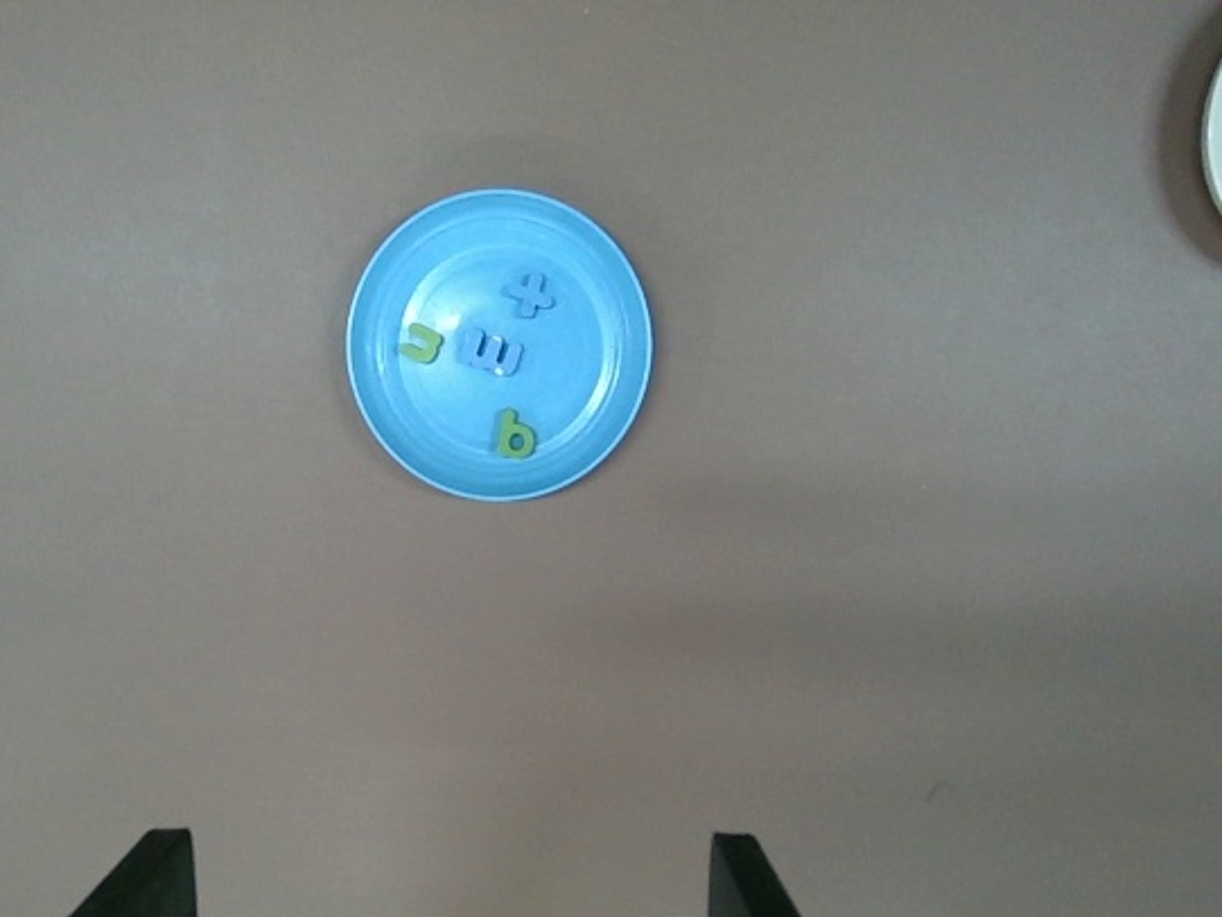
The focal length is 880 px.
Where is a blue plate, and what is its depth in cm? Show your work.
Position in the image: (502, 344)
Edges: (500, 190), (500, 500)
Size in pixels = 500 - 190 = 310 px
Actual size ≈ 20.0 cm
Distance from the camera = focal length × actual size / size in pixels = 880 × 20.0 / 310 = 56.8 cm
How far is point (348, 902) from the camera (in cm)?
68.3
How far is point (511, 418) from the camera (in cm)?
59.8
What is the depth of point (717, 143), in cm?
57.0
